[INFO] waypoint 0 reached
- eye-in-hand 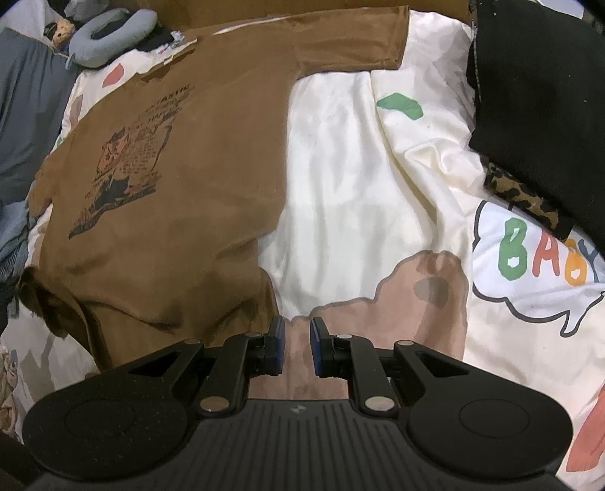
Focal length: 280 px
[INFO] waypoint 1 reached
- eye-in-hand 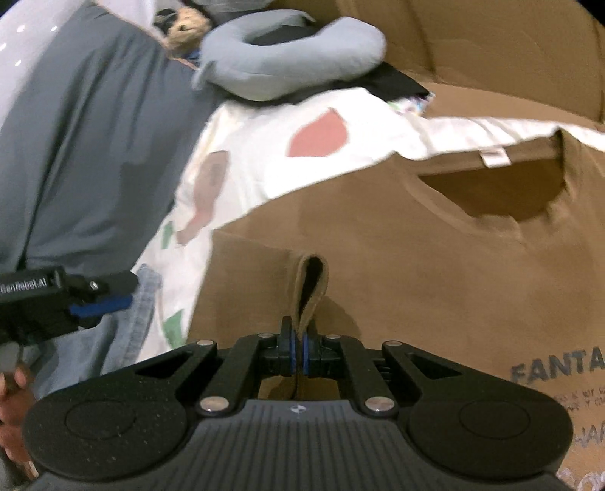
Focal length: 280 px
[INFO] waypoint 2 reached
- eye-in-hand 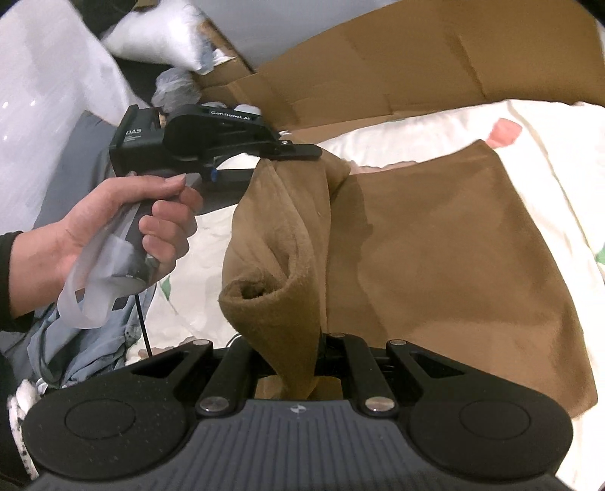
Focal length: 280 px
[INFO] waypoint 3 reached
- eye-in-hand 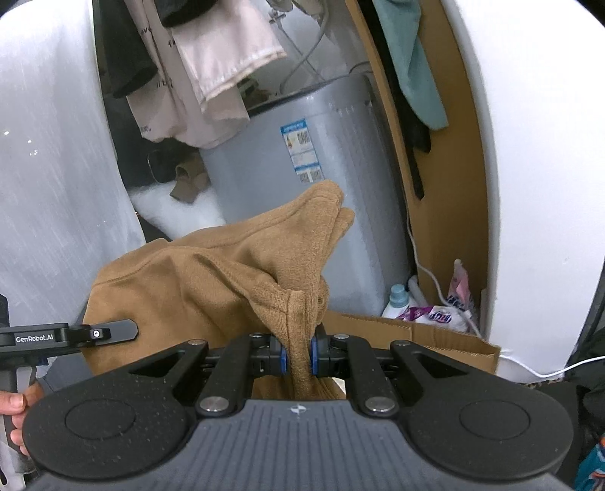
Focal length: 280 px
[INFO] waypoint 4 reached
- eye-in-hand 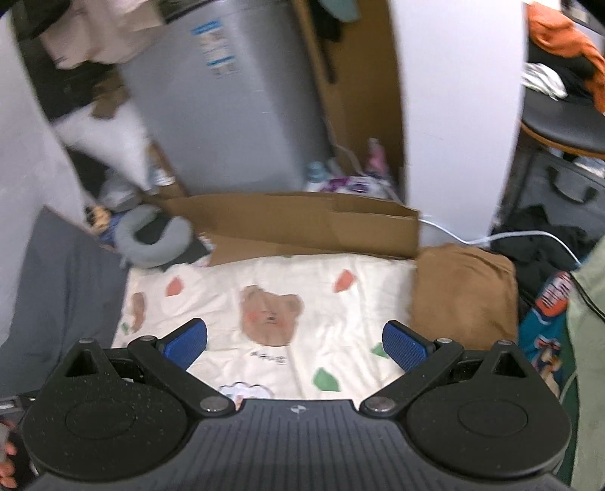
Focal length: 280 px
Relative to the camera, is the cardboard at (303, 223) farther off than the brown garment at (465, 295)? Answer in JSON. {"value": true}
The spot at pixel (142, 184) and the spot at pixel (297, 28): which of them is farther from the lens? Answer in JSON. {"value": "spot at pixel (142, 184)"}
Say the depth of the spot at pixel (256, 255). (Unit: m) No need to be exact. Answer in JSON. {"value_m": 0.97}
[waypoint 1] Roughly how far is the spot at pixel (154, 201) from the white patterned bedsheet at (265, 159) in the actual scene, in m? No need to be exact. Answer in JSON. {"value_m": 0.22}
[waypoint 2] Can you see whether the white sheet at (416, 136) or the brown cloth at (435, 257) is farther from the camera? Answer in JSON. {"value": "white sheet"}
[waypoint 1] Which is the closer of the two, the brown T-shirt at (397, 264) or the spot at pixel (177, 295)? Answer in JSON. {"value": "brown T-shirt at (397, 264)"}
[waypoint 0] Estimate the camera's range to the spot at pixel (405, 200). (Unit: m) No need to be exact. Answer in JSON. {"value_m": 0.21}
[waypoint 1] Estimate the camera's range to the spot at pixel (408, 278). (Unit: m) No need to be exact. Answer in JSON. {"value_m": 0.19}
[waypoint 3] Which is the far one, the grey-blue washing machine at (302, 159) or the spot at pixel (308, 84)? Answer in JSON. {"value": "spot at pixel (308, 84)"}
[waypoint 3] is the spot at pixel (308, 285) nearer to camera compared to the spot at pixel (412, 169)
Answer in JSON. {"value": true}
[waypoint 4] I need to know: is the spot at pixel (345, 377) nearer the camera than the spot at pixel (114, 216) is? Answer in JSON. {"value": true}
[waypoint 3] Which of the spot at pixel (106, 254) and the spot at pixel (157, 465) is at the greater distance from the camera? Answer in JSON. {"value": "spot at pixel (106, 254)"}
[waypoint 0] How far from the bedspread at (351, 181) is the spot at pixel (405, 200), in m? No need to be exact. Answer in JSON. {"value_m": 0.05}
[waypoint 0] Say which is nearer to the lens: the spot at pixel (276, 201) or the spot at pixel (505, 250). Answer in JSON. {"value": "spot at pixel (505, 250)"}
